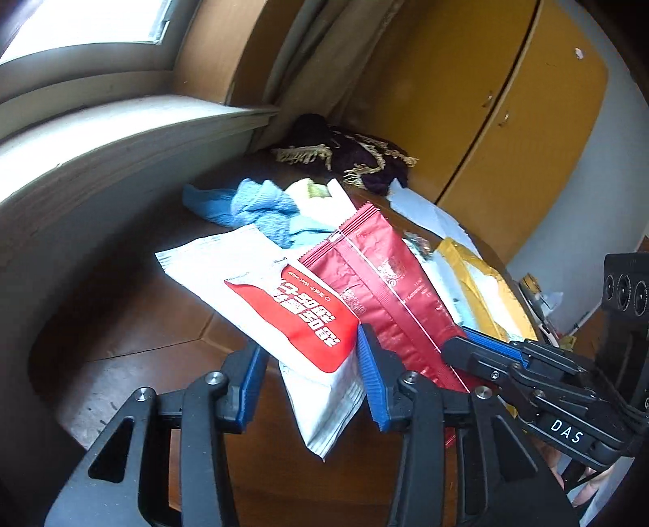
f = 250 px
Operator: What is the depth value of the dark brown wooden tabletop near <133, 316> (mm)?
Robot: Its depth is about 130 mm.
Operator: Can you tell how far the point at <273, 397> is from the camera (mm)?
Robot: Around 135 mm.
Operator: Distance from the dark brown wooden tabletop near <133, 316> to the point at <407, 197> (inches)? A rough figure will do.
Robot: Roughly 25 in.
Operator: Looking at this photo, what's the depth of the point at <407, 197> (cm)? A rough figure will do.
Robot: Approximately 61 cm.
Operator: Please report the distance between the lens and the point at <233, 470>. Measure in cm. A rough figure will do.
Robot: Looks like 9 cm.
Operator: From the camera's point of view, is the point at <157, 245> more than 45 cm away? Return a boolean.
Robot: false
